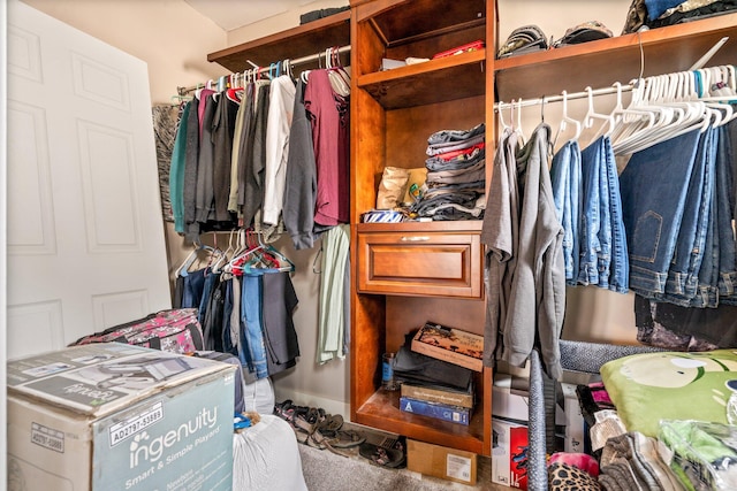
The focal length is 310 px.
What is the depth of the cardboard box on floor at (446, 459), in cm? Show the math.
Opposite edges: (406, 455), (477, 470)
Physical size ≈ 31.6 cm
Size in the image = √((477 − 406)² + (470 − 455)²) = 73 px
Distance from the camera = focal length × physical size / size in the image = 310 × 31.6 / 73 = 134.2 cm
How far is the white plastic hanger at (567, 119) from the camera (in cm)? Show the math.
Opposite edges: (567, 92), (554, 152)
Physical size ≈ 20.8 cm
Size in the image = √((567 − 554)² + (152 − 92)²) = 61 px
Distance from the camera = focal length × physical size / size in the image = 310 × 20.8 / 61 = 105.7 cm
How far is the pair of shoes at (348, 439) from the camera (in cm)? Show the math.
Opposite edges: (328, 441), (365, 440)
Physical size ≈ 19.3 cm
Size in the image = √((365 − 328)² + (441 − 440)²) = 37 px
Distance from the camera = focal length × physical size / size in the image = 310 × 19.3 / 37 = 161.7 cm
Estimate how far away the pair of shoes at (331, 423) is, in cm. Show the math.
Opposite edges: (323, 409), (323, 437)
Physical size ≈ 15.6 cm
Size in the image = 437 − 409 = 28 px
Distance from the camera = focal length × physical size / size in the image = 310 × 15.6 / 28 = 172.7 cm
